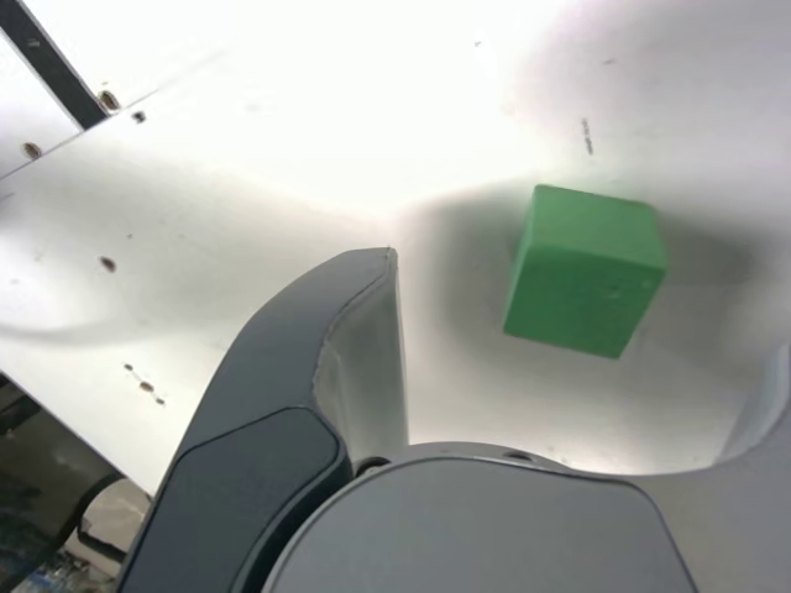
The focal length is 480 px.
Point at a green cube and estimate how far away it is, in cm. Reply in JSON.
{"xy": [583, 269], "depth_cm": 14.4}
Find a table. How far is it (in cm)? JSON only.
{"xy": [249, 148], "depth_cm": 19.8}
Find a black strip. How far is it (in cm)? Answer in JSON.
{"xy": [50, 66], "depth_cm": 19.9}
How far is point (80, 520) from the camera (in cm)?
125.6
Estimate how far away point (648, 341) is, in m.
0.20
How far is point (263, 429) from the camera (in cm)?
7.4
